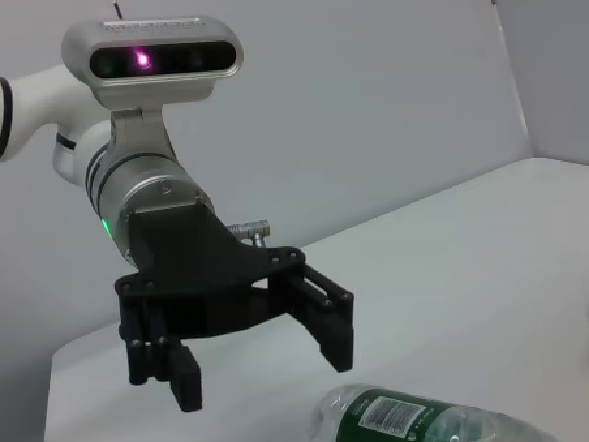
- the spot at (452, 283) camera distance: 67.5 cm
- the spot at (580, 296) depth: 57.9 cm
- spatial distance the spot at (317, 321) to the spot at (452, 283): 33.1 cm
